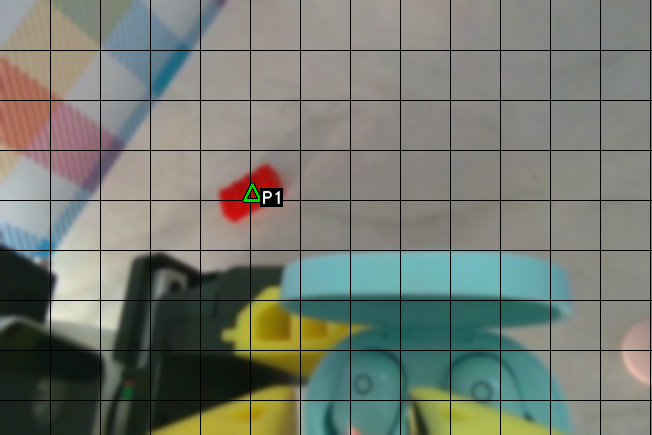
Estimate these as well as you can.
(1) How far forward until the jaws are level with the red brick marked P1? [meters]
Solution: 0.389
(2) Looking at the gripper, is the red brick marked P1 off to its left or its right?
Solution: left
